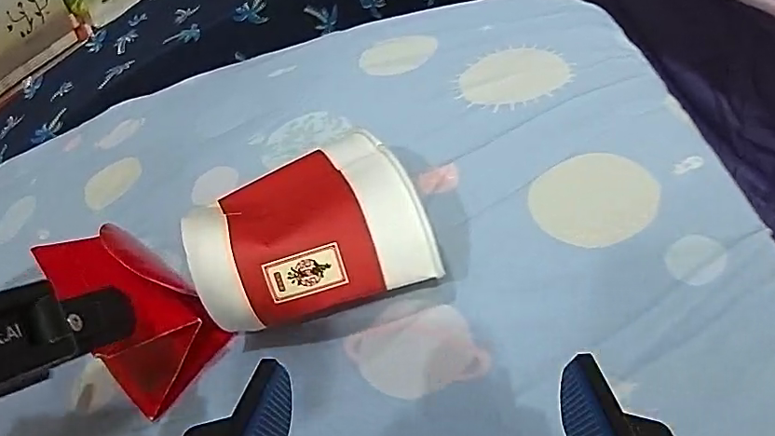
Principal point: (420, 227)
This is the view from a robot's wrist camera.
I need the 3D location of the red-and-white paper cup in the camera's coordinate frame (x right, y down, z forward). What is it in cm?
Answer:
(-3.2, 0.0, 19.7)
